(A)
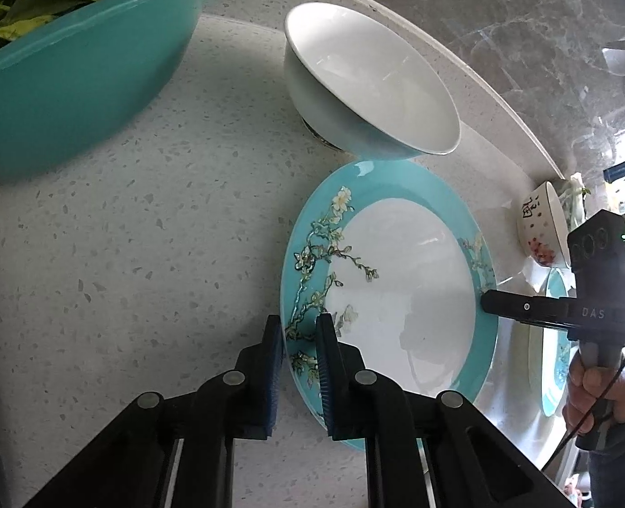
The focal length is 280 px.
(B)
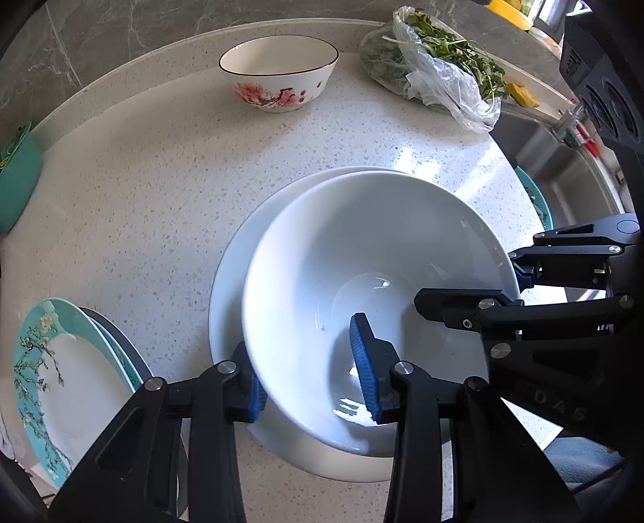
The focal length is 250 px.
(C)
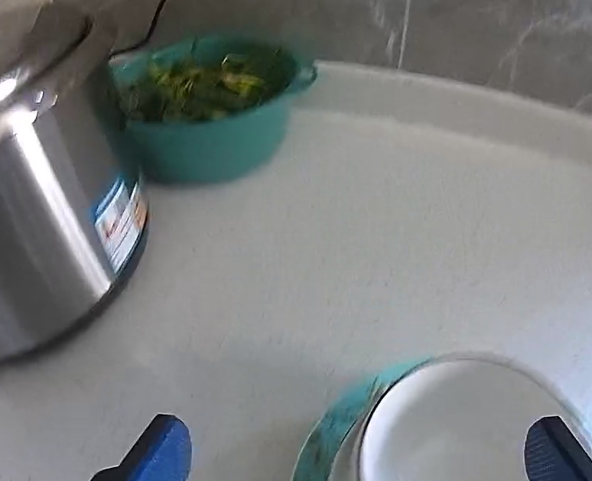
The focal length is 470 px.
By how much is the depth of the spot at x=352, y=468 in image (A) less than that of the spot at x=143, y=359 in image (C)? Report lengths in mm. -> 157 millimetres
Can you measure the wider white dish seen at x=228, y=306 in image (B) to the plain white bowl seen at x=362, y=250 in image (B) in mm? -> 75 millimetres
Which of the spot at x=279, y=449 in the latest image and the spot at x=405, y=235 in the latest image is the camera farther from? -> the spot at x=405, y=235 in the latest image
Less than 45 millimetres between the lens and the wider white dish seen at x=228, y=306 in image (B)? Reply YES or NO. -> NO
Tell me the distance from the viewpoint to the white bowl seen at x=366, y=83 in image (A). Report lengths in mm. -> 183 millimetres
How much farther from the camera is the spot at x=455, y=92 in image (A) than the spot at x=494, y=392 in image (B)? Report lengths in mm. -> 201 millimetres
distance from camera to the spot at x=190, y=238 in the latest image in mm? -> 370 millimetres
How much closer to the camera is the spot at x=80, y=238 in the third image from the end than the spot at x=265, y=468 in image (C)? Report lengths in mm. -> 148 millimetres
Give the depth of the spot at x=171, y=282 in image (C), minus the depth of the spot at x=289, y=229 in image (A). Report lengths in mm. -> 181 millimetres
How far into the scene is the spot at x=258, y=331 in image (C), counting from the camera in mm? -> 315 millimetres
